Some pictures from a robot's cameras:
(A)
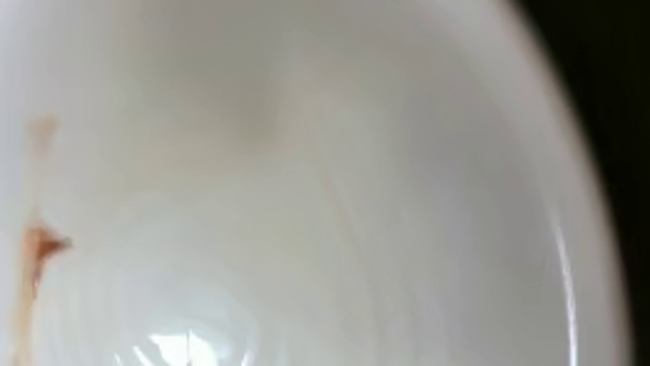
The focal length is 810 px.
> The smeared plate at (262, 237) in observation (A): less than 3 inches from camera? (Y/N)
N.
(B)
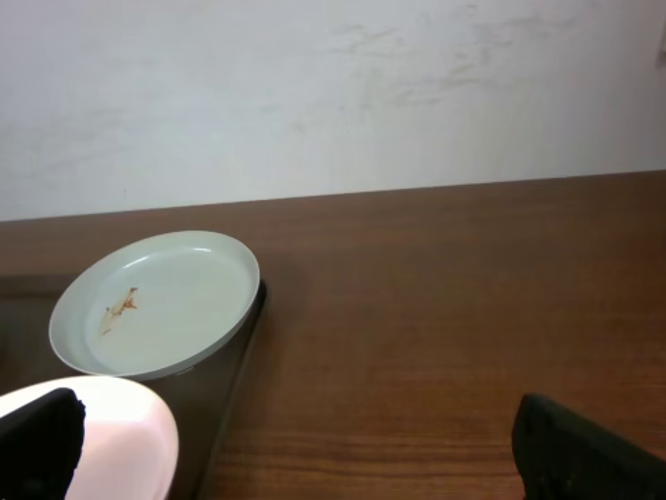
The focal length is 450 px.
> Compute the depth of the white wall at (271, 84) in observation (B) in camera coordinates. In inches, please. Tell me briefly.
Maybe 21.9 inches.
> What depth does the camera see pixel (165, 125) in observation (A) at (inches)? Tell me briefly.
I'd say 6.8 inches.
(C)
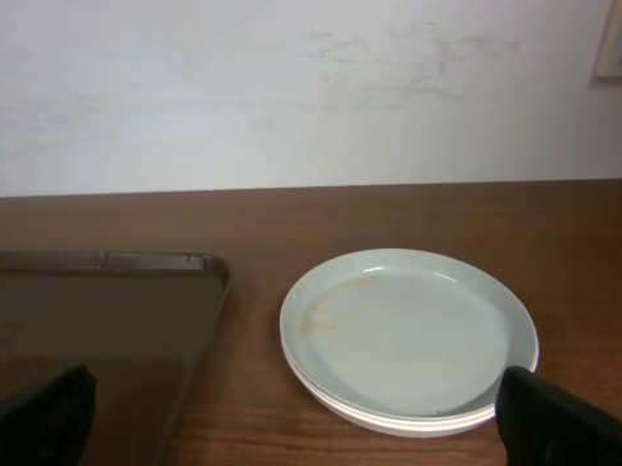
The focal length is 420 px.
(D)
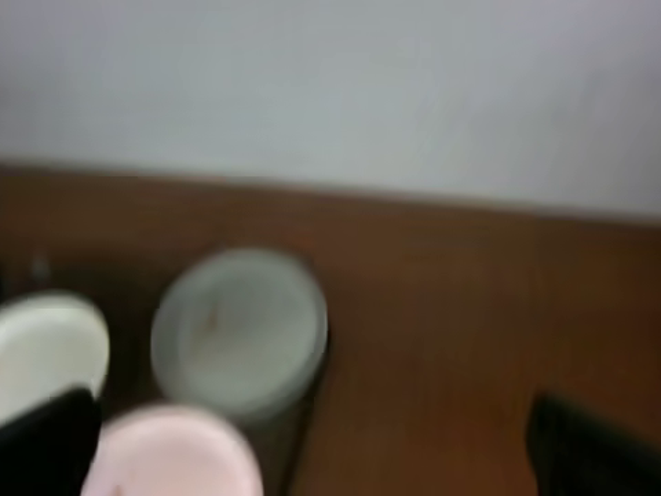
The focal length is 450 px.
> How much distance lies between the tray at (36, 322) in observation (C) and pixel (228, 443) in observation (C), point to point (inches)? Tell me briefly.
Looks like 9.2 inches.
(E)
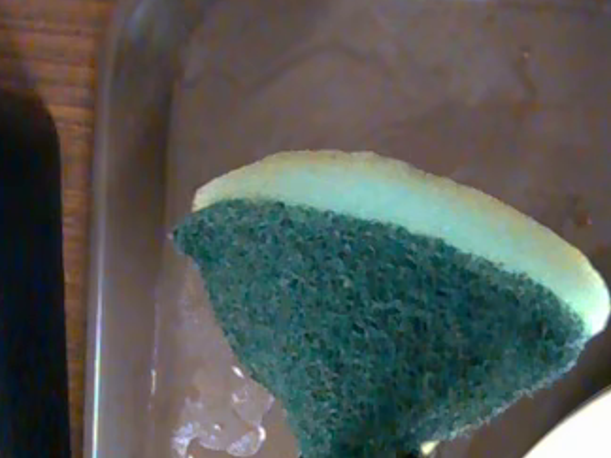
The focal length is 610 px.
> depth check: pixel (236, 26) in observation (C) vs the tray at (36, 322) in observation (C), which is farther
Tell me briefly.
pixel (236, 26) in observation (C)
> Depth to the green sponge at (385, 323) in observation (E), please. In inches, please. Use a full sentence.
The camera is 2.8 inches from the green sponge at (385, 323) in observation (E).
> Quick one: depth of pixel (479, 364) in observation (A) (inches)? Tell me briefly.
That's 5.5 inches.
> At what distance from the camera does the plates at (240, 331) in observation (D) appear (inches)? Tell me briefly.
Its depth is about 19.2 inches.
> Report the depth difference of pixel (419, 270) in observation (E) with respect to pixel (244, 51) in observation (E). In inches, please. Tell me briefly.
Something like -3.9 inches.
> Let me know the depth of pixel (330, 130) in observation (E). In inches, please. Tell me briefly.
Depth: 6.6 inches.
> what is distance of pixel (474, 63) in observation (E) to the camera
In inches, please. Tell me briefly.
Its depth is about 6.1 inches.
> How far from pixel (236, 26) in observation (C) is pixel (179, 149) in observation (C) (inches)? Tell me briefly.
Roughly 7.4 inches.
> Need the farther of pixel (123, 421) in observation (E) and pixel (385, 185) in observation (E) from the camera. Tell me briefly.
Pixel (123, 421) in observation (E) sits farther back.
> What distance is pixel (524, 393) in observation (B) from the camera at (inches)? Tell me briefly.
Looks like 12.1 inches.
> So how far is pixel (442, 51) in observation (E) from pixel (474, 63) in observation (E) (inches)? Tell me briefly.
Just about 0.3 inches.
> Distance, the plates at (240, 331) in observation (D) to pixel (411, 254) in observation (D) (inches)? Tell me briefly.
Looks like 9.1 inches.
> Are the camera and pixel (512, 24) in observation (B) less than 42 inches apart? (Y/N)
Y.
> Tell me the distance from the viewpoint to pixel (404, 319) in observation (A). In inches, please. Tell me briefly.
Close to 5.8 inches.
